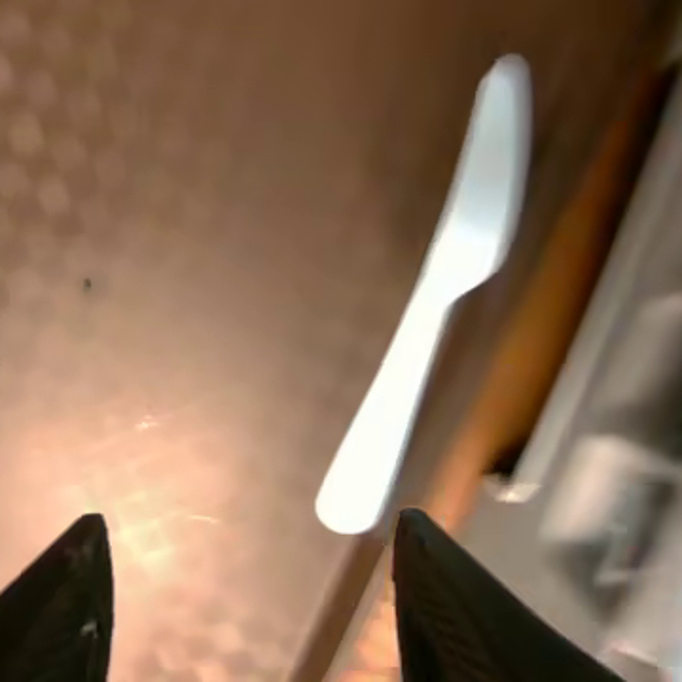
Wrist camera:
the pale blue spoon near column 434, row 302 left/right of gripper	right
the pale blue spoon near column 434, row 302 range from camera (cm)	22
